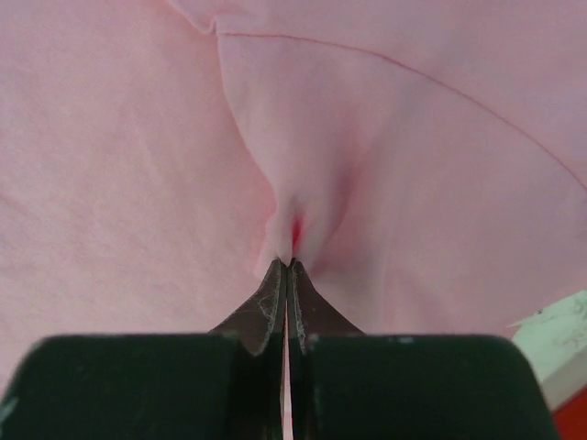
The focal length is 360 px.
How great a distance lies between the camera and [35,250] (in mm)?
151

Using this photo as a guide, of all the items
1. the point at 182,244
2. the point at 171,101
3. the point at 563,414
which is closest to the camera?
the point at 171,101

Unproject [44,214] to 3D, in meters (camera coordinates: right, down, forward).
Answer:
(-0.102, -0.003, 0.146)

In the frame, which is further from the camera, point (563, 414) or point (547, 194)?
point (563, 414)

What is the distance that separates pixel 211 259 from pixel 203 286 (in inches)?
0.57

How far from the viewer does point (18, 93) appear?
128 millimetres

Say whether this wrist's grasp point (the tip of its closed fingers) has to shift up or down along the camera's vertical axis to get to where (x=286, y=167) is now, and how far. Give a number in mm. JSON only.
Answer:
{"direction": "up", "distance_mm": 42}

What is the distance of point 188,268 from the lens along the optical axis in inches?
6.33

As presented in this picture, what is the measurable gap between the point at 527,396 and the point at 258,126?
0.12m

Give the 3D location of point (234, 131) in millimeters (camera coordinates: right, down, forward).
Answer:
(-23, -35, 141)

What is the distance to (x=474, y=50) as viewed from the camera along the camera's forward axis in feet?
0.45

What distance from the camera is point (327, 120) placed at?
14.0 centimetres

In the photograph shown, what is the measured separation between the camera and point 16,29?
0.12 m

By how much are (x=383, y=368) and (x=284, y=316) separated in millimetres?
64

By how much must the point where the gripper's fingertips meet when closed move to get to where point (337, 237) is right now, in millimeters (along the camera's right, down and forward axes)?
(22, -13, 11)

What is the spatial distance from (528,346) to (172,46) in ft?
0.76

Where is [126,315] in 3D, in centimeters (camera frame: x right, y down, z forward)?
(-7.8, 4.5, 16.7)

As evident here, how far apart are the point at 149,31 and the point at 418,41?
0.10 meters

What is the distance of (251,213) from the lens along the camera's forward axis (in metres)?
0.15

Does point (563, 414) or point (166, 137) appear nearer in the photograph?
point (166, 137)

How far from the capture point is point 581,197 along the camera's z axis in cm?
16.5

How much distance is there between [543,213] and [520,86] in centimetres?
6.0

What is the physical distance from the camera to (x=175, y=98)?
0.13 meters

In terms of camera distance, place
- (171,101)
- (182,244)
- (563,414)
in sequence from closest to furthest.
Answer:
(171,101)
(182,244)
(563,414)

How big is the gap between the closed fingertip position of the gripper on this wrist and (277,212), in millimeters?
25

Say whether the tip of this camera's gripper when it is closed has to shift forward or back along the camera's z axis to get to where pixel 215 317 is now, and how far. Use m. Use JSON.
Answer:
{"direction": "forward", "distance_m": 0.023}

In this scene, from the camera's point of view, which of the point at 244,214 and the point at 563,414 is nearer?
the point at 244,214
